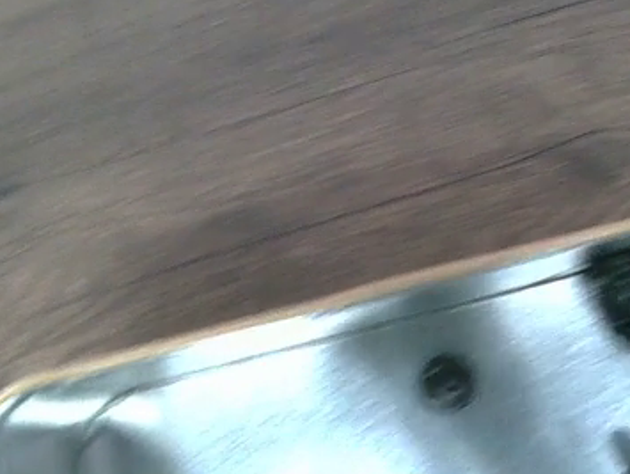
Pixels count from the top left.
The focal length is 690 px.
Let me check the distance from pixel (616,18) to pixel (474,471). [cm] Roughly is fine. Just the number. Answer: 14
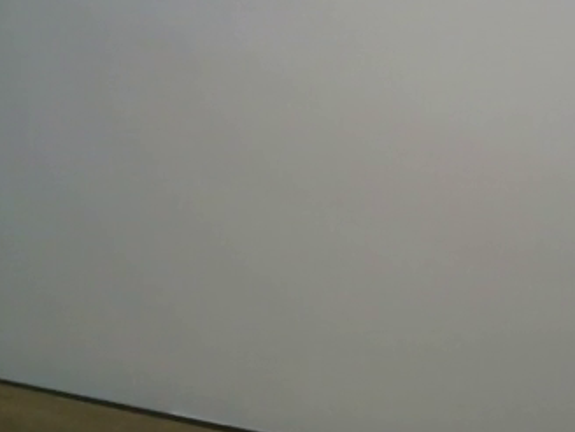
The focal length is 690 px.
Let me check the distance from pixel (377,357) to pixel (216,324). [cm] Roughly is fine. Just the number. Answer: 19
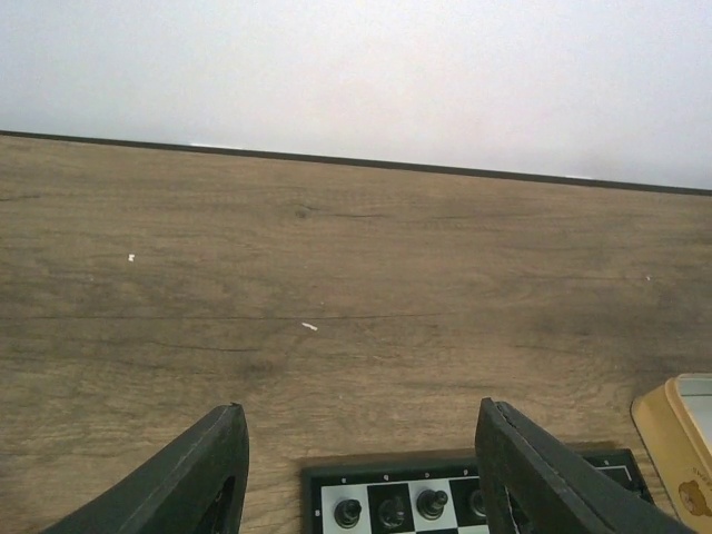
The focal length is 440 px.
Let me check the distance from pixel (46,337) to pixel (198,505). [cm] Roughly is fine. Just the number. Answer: 36
